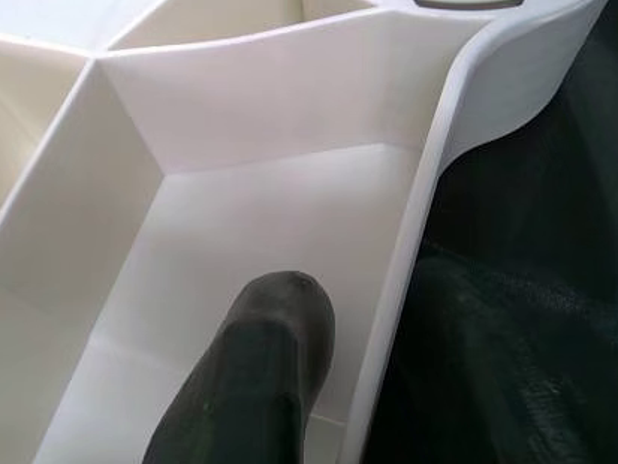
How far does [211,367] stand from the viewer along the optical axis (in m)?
0.068

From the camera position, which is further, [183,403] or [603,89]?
[603,89]

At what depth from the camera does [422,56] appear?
0.098 meters

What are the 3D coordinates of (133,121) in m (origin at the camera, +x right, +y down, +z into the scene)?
(-0.036, -0.023, 0.125)

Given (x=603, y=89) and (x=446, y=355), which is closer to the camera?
(x=446, y=355)

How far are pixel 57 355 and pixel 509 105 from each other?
0.097 m

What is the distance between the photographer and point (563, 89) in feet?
0.401

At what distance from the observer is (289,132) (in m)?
0.124

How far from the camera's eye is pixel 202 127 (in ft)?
0.414

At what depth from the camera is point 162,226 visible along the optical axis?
133 mm

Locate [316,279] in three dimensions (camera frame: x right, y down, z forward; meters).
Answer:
(0.002, 0.009, 0.115)

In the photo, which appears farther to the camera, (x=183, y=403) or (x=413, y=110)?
(x=413, y=110)

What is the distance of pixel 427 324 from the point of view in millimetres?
79

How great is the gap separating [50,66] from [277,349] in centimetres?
7.7

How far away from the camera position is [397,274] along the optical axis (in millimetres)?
72

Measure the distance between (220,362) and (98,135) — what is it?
0.217ft

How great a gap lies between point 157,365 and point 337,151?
0.058 metres
